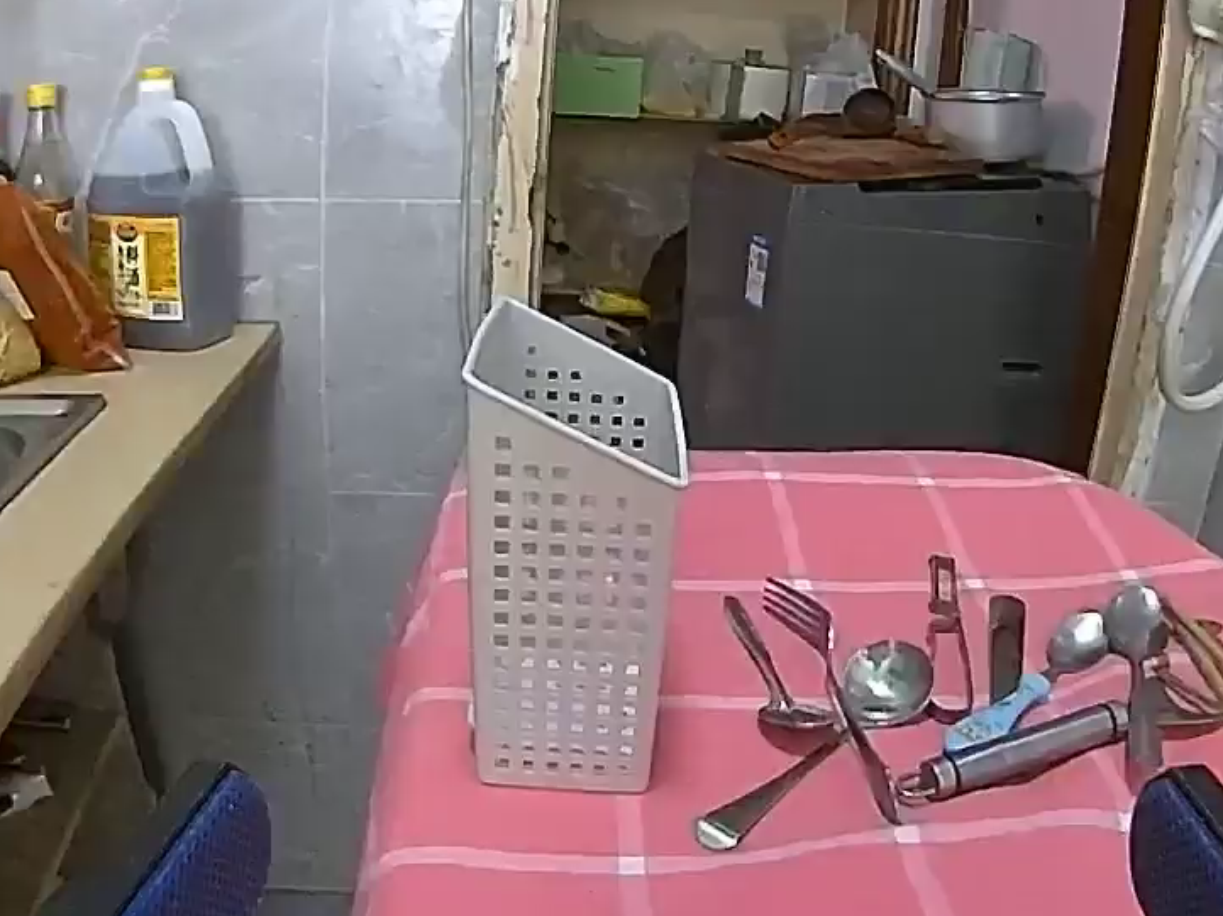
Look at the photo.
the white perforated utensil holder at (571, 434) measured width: 7 cm.
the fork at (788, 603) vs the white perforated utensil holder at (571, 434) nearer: The white perforated utensil holder.
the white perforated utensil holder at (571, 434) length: 19 cm.
